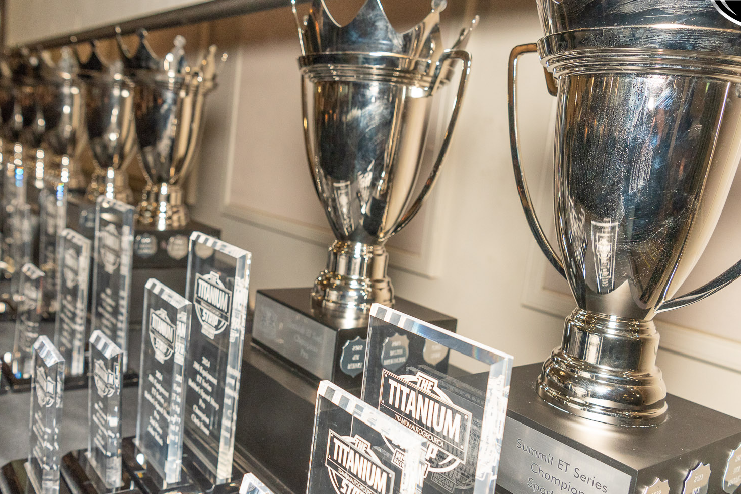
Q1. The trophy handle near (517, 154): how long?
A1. 19.7 cm or so.

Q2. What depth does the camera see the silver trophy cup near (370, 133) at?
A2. About 92.1 cm from the camera.

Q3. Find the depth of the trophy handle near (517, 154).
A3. Depth: 77.1 cm.

